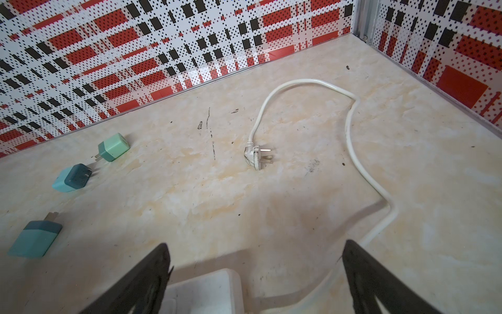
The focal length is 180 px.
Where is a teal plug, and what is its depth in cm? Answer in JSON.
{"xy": [114, 146], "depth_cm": 34.9}
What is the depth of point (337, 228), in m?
0.185
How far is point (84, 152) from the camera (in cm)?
41.2
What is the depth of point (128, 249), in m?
0.235
